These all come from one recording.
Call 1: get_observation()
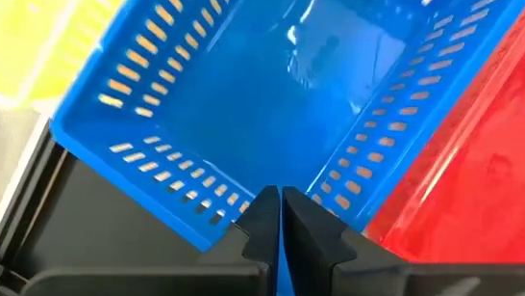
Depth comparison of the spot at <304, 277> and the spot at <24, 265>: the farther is the spot at <24, 265>.
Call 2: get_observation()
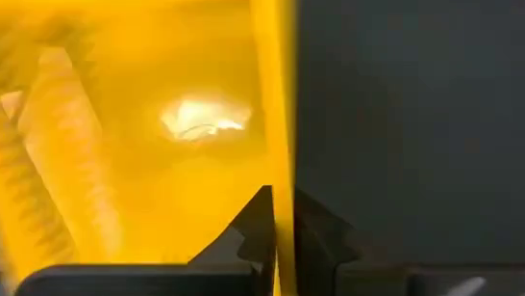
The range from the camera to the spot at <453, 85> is 229 millimetres.
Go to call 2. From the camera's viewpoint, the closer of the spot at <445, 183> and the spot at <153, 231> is the spot at <153, 231>.
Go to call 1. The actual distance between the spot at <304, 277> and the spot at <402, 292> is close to 42 millimetres.
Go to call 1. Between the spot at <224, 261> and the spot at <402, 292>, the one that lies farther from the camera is the spot at <224, 261>.
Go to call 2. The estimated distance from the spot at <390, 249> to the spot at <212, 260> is 265 millimetres.
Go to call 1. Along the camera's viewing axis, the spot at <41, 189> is 315 millimetres out.
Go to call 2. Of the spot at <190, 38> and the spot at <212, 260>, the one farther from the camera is the spot at <190, 38>.
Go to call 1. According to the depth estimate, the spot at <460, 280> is 36 millimetres from the camera.
